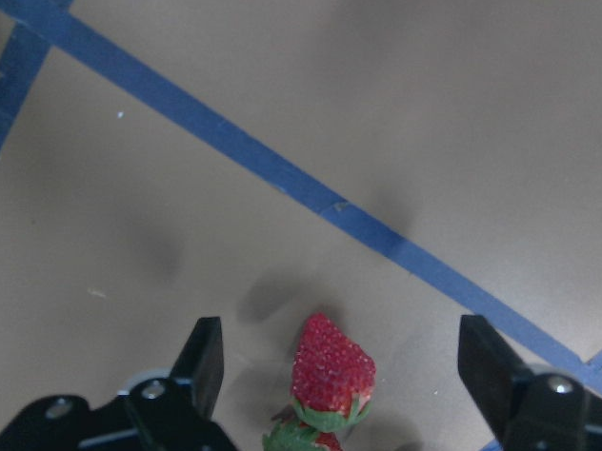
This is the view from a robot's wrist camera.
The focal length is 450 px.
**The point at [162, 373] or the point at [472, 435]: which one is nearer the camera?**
the point at [162, 373]

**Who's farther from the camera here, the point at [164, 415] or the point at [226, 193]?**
the point at [226, 193]

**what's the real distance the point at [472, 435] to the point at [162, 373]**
roughly 14.1 cm

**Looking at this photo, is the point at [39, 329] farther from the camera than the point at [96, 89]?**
yes

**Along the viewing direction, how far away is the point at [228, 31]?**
roughly 12.4 cm

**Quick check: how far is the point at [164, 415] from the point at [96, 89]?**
roughly 9.1 cm

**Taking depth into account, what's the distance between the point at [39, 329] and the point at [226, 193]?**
roughly 8.7 cm

